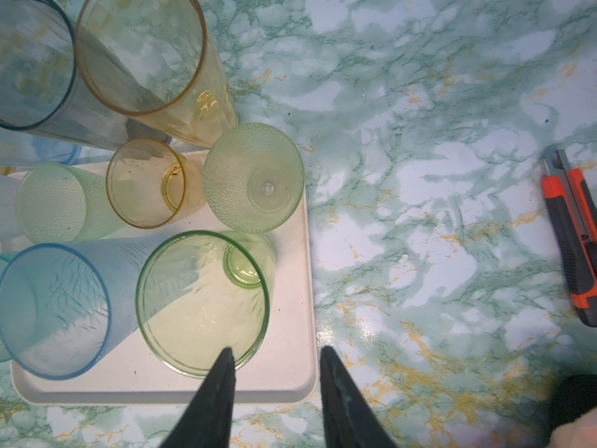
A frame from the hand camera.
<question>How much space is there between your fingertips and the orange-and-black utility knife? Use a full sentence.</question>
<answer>Distance from the claw tips to the orange-and-black utility knife is estimated at 32.5 centimeters.</answer>
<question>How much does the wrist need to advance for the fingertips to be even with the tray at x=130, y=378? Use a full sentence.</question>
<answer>Along the gripper's pointing direction, the tray lies ahead of the fingertips by 13.1 centimeters.</answer>
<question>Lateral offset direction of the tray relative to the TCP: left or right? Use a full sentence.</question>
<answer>To reach the tray, the hand has to go left.</answer>
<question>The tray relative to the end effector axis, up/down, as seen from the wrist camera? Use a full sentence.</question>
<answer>In the gripper frame, the vertical correction needed to align with the tray is 21.7 centimeters down.</answer>
